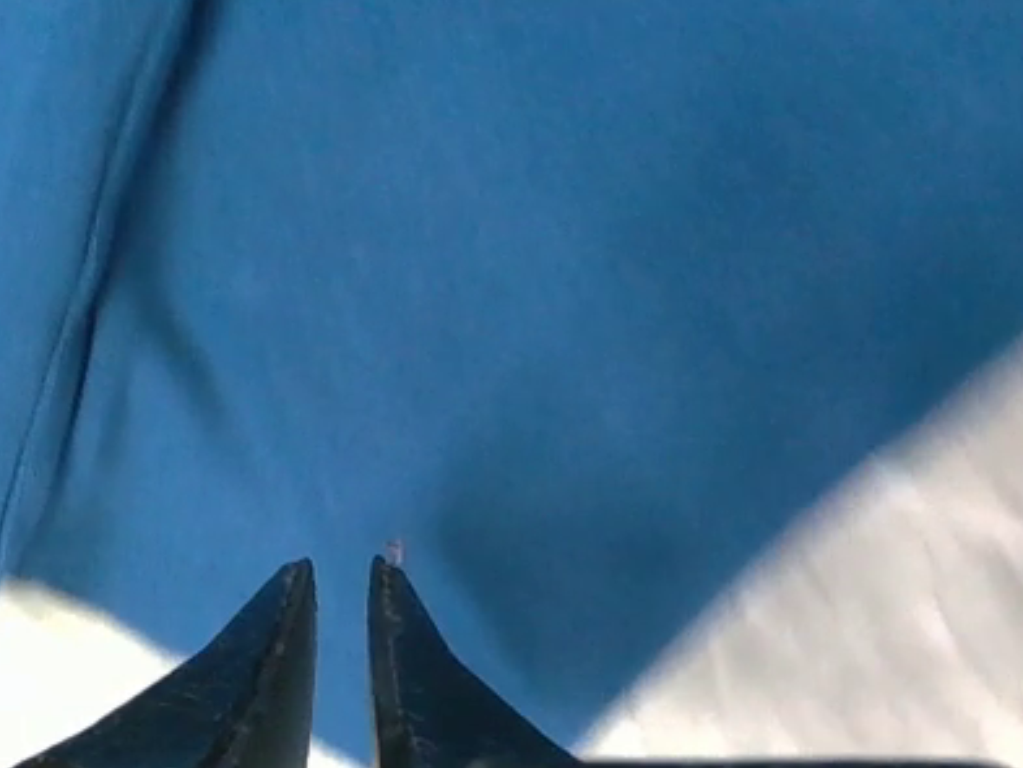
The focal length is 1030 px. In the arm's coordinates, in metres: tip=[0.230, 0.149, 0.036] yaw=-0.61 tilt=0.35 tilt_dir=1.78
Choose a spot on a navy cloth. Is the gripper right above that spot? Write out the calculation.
Navy cloth: at (160, 219)
Going straight down, the gripper lands at: (390, 468)
Error right in the image ≈ -0.037 m
Error up in the image ≈ 0.040 m
Image right, in the arm's axes = (cos(yaw), sin(yaw)) = (cos(-0.61), sin(-0.61)) = (0.820, -0.573)
Image up, in the arm's axes = (-sin(yaw), cos(yaw)) = (0.573, 0.820)
Move = error right × image right + error up × image up = -0.037 × (0.820, -0.573) + 0.040 × (0.573, 0.820) = (-0.007, 0.054) m
Target = tip + move = (0.230, 0.149) + (-0.007, 0.054) = (0.223, 0.203) m
Distance to move = √((-0.007)² + 0.054²) = 0.054 m
Lined up (within 0.02 m)? 0.054 ≥ 0.02, so no
